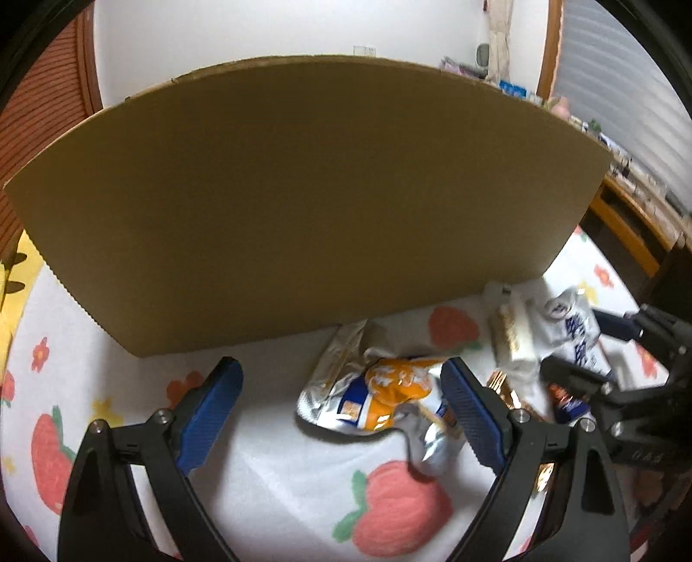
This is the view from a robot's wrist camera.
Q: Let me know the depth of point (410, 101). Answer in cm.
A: 5.5
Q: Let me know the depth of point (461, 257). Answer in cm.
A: 12.1
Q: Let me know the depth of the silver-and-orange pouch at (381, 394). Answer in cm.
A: 10.5
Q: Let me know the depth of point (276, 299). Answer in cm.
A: 10.9
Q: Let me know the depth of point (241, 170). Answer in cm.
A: 6.0
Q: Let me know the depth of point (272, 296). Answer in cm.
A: 10.7
